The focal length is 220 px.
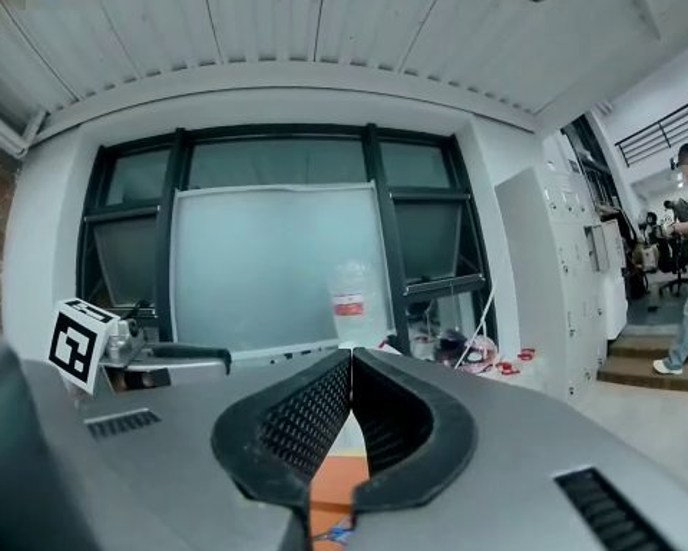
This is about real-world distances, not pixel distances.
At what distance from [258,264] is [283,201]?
0.49 metres

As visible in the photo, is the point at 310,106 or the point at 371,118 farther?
the point at 371,118

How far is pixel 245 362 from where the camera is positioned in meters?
1.47

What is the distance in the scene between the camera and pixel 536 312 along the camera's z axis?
1.26 meters

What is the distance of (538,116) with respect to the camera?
5.174 ft

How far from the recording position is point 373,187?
5.334 ft

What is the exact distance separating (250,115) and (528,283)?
249.0cm

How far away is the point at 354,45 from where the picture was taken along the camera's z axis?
1025 millimetres

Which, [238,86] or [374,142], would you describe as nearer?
[238,86]

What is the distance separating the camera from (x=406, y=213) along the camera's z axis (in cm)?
168.9

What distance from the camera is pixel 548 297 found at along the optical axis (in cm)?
115.3

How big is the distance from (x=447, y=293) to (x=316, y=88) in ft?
6.24

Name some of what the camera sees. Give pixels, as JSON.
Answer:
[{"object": "orange box", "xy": [333, 505]}]

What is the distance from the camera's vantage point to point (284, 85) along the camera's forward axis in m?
1.17

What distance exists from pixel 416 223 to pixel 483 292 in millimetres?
880

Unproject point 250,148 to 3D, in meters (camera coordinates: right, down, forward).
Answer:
(-0.803, -1.026, 1.540)

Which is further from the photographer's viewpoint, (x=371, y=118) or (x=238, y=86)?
(x=371, y=118)

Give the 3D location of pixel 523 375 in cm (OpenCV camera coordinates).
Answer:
(114.1, 69.5, 111.5)
